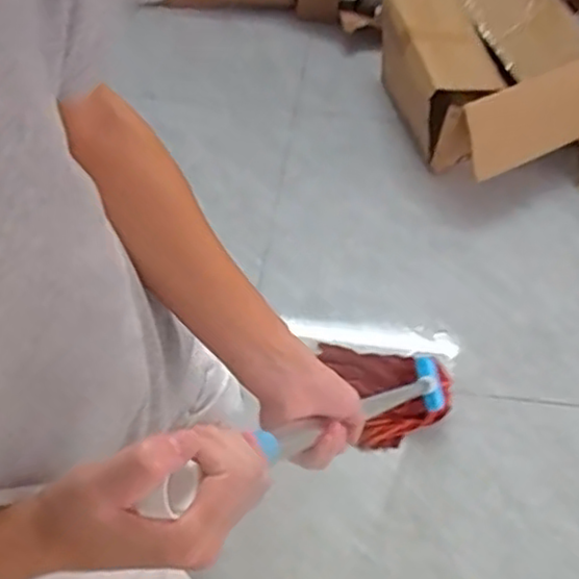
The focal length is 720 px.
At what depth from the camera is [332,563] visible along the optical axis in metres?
1.410

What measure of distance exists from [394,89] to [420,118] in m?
0.144

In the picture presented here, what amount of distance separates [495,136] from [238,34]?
2.778ft

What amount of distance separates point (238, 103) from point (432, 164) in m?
0.560

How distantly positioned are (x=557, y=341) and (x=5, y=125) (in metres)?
1.488

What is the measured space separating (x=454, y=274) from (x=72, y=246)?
1435 mm

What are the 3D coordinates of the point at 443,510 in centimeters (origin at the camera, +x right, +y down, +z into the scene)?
(31.9, 45.8, 142.0)

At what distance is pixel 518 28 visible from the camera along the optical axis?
1.783 metres

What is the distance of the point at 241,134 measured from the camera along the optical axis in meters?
1.993

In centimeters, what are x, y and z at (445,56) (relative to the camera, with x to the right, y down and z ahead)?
(39.5, -57.7, 182.2)

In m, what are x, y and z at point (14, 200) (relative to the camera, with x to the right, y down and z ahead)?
(-0.114, -0.036, 0.323)

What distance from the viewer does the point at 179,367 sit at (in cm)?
59.9

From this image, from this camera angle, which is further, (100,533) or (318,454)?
(318,454)

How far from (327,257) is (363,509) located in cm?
64.4

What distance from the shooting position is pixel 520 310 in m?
1.643

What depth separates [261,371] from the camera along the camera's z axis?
561 millimetres

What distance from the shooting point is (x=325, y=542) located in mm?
1433

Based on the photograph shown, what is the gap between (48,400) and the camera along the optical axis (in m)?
0.407

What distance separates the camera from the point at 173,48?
2066 millimetres
